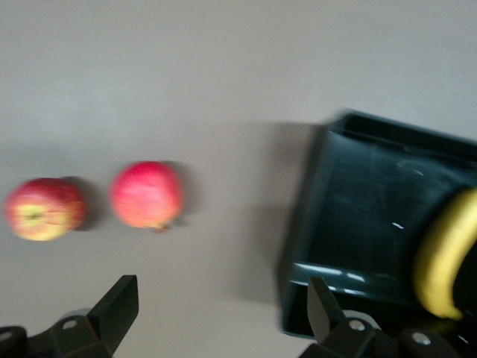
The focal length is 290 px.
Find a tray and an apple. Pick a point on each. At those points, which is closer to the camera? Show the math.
Tray: pixel (350, 224), depth ≈ 39.3 cm
Apple: pixel (44, 209), depth ≈ 31.4 cm
Depths: 31.4 < 39.3
Closer: apple
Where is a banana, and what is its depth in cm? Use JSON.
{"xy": [447, 257], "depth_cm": 36.2}
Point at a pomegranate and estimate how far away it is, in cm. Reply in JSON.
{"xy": [147, 194], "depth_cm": 30.7}
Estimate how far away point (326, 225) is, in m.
0.392
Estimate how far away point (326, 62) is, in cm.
35.5
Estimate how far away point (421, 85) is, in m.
0.364
